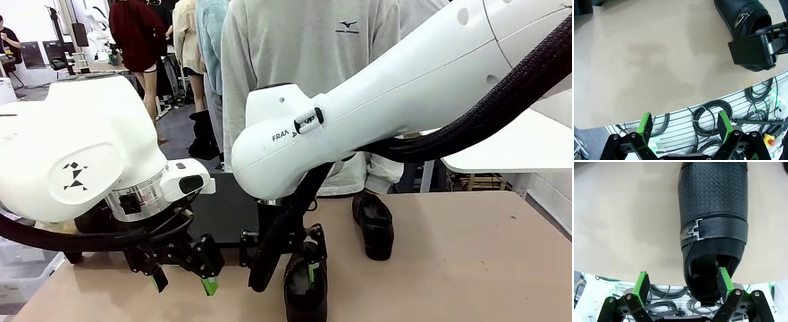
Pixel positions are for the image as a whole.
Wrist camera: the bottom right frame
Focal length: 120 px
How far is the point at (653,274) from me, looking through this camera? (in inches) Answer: 10.8 in
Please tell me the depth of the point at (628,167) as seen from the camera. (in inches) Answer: 6.6 in
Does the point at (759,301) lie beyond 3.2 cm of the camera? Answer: yes
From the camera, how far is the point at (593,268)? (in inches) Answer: 12.4 in
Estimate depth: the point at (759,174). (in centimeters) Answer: 14.1 cm
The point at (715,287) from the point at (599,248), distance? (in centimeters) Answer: 28.0 cm
